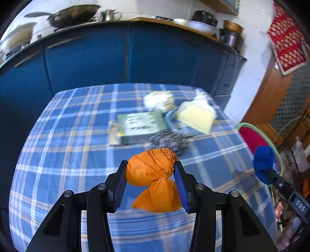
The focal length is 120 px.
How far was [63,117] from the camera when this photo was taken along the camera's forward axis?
0.243 metres

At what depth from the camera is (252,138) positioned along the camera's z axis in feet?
1.169

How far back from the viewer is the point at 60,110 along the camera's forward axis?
0.261m

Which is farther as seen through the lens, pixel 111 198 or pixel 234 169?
pixel 234 169

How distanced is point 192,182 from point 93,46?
0.557 meters

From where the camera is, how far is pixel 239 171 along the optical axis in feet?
0.602

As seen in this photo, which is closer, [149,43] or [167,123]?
[167,123]

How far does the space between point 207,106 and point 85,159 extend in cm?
28.9

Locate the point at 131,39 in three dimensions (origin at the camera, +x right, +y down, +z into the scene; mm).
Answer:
(-94, -417, 408)

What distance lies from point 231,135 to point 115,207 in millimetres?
296

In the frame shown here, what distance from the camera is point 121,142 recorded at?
0.646 feet

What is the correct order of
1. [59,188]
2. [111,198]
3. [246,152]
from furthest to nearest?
1. [246,152]
2. [59,188]
3. [111,198]

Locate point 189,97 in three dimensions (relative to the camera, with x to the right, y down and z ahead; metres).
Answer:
(0.116, -0.111, 0.353)

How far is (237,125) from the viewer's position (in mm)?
322

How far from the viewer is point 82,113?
0.256m

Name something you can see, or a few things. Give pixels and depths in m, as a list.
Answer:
- plaid counter (58,155): 0.173 m

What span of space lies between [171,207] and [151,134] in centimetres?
13.2

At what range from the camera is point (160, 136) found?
17.9cm
